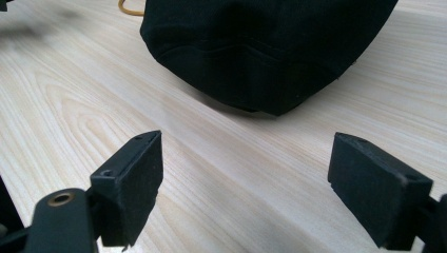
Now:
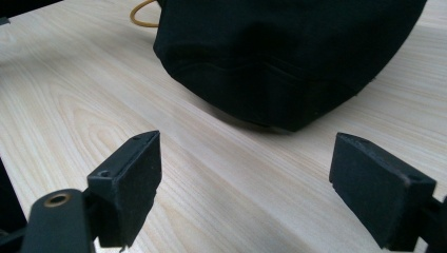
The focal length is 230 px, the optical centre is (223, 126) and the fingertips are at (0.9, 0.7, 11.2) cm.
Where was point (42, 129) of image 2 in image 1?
[30, 119]
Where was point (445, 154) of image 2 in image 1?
[427, 137]
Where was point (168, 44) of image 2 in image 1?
[151, 28]
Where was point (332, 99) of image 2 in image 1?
[314, 83]
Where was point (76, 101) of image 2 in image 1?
[64, 91]
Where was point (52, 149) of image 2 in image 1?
[40, 138]
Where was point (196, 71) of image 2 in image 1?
[179, 54]
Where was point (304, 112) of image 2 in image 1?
[287, 96]
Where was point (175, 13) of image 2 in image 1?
out of view
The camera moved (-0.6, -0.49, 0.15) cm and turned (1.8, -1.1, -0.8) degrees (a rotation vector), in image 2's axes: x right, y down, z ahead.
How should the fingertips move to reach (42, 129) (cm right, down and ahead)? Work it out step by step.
Match in image 1: (30, 119)
Lens distortion: small
Without the rotation = (30, 119) rotated by (-1.8, 1.1, 0.8) degrees = (38, 124)
Disparity in y = 124 - 129 = -5 px, too small to triangulate
Depth ≈ 22.0 cm
Right of the camera ≈ -17.5 cm
Down from the camera ≈ 0.3 cm
From the fingertips = (right, down, depth) - fingertips = (-17.5, 0.3, 22.0) - (0.9, 0.7, 11.2) = (-18.4, -0.4, 10.8) cm
Between the fingers? no
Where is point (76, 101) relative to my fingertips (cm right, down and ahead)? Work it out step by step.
Match in image 1: (64, 91)
Lens distortion: small
Without the rotation = (64, 91) rotated by (-1.8, 1.1, 0.8) degrees = (72, 97)
Disparity in x = 72 - 76 = -4 px, too small to triangulate
Depth ≈ 24.4 cm
Right of the camera = (x - centre x) * depth / focal length = (76 - 223) * 24.4 / 230 = -15.6 cm
Down from the camera = (y - centre y) * depth / focal length = (101 - 126) * 24.4 / 230 = -2.7 cm
From the fingertips = (right, down, depth) - fingertips = (-15.6, -2.7, 24.4) - (0.9, 0.7, 11.2) = (-16.5, -3.4, 13.2) cm
Between the fingers? no
